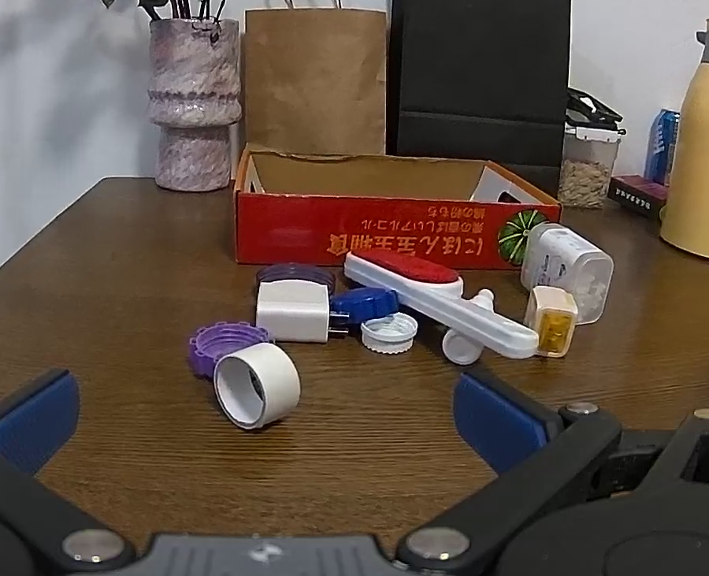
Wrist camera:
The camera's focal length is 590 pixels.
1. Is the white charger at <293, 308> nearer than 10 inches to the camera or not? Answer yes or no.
No
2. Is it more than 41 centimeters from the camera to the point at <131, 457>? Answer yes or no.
No
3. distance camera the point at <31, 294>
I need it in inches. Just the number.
17
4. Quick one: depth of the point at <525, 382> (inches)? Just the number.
15
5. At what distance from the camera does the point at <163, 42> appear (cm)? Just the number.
69
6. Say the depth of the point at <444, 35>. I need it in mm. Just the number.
739
